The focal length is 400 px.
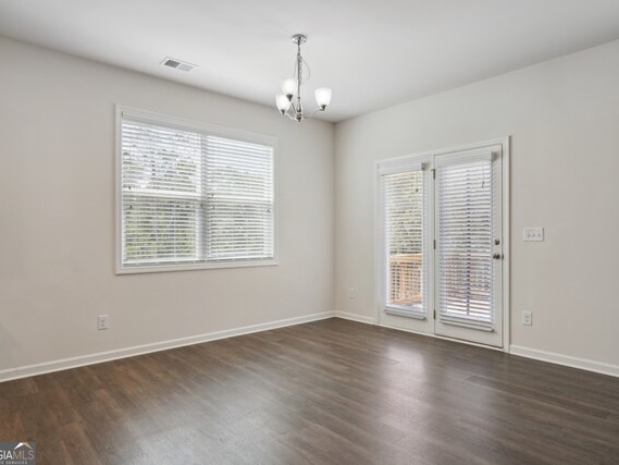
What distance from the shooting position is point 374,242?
5.34 metres

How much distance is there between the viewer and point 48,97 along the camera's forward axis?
358 cm

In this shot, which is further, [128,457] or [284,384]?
[284,384]

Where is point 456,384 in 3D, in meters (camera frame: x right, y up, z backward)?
(1.17, -1.21, -3.18)

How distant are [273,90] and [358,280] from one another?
2724 mm

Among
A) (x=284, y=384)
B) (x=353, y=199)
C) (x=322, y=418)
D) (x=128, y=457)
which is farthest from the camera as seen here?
(x=353, y=199)

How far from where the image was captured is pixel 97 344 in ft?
12.5

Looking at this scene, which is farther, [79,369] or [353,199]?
[353,199]

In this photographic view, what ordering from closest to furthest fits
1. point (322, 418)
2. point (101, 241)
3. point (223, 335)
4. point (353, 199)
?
point (322, 418) → point (101, 241) → point (223, 335) → point (353, 199)

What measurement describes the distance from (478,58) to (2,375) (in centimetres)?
495

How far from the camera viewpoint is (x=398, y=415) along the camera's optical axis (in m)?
2.64

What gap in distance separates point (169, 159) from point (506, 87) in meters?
3.57

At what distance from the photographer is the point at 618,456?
2126 mm

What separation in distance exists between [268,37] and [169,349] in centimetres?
319

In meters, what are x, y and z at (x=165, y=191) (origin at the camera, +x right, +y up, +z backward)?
(-1.51, 0.44, -4.25)

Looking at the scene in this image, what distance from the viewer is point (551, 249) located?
12.2ft

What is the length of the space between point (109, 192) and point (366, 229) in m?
3.15

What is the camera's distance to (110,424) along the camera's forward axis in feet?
8.38

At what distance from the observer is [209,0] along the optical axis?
2.83 meters

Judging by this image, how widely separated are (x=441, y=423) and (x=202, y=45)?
11.4 feet

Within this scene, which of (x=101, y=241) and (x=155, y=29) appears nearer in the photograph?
(x=155, y=29)

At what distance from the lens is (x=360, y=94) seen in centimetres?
468

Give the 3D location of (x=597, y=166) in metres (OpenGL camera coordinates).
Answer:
(2.51, 0.58, -3.46)
